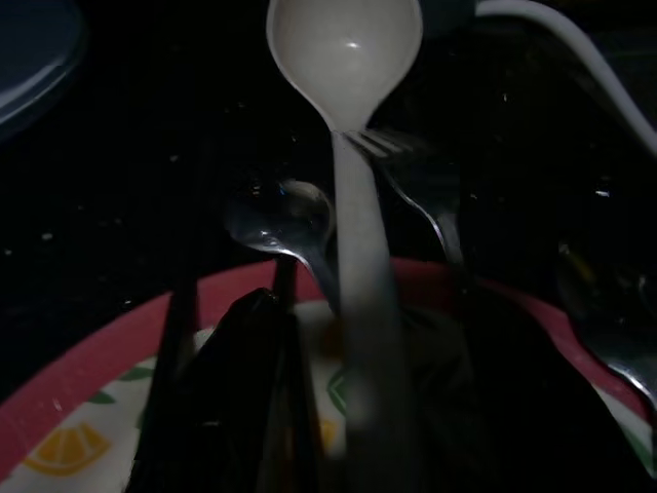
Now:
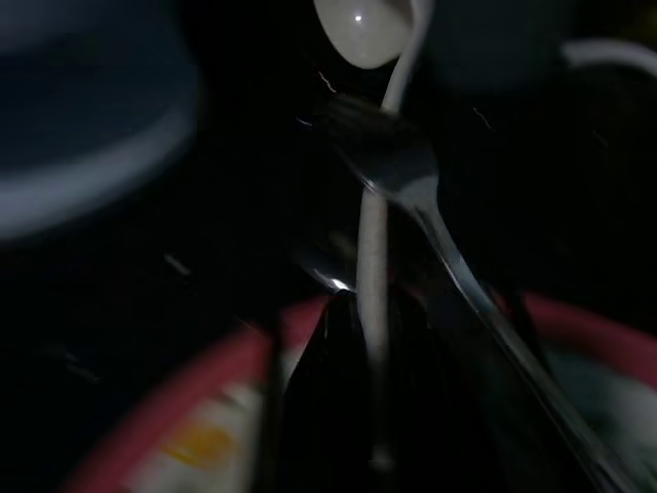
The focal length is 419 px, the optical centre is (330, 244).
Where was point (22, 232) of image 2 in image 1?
out of view
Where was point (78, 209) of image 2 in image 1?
out of view
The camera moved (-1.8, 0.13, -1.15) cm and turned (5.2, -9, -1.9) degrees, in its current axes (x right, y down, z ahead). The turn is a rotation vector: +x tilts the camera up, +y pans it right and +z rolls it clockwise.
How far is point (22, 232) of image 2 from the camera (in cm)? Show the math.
Same point in image 1: out of view, so can't triangulate
Estimated depth ≈ 23.6 cm
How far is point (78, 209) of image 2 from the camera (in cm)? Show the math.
Same point in image 1: out of view, so can't triangulate
Estimated depth ≈ 24.2 cm
